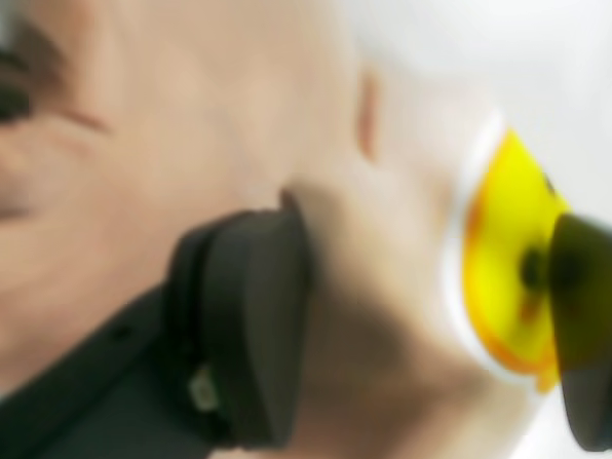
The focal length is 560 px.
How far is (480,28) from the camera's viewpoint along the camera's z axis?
0.699ft

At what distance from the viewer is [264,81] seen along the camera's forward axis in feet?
0.794

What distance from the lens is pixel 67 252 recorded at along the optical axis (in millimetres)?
265

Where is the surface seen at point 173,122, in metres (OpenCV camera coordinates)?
(-0.052, -0.043, 0.255)

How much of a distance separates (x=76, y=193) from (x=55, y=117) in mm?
33

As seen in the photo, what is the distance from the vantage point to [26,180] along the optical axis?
0.886ft

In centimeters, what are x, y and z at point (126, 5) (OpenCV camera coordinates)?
(-7.0, -9.0, 25.9)

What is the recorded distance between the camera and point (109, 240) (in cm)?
26.2

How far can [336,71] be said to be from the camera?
0.231 metres

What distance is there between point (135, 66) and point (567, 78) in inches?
6.87

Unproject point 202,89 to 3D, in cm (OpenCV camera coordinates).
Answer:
(-4.0, -5.7, 25.1)

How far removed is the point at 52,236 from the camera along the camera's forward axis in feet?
0.875

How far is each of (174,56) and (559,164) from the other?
16.3 centimetres

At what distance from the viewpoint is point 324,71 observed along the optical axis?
0.763 ft

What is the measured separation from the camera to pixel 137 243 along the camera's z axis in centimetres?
25.8

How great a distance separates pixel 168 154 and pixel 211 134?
2.0 centimetres

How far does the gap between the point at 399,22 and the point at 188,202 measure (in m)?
0.113
